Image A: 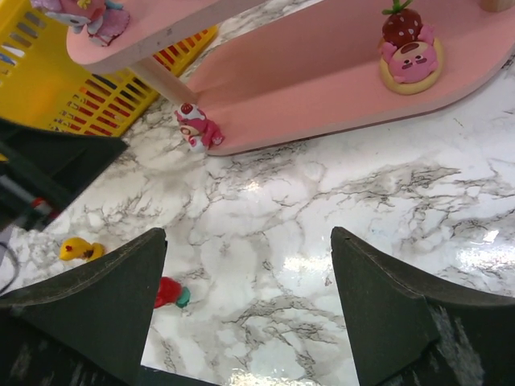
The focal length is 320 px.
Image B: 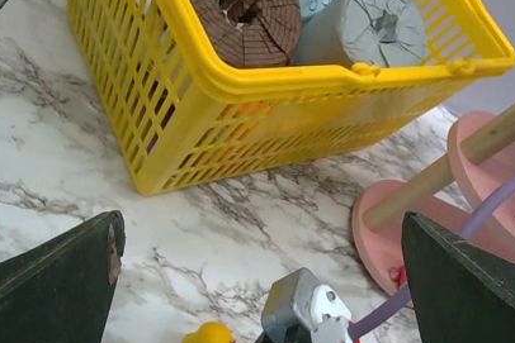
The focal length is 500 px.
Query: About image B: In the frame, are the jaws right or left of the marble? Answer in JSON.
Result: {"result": "right"}
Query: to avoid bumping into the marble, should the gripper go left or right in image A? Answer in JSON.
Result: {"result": "left"}
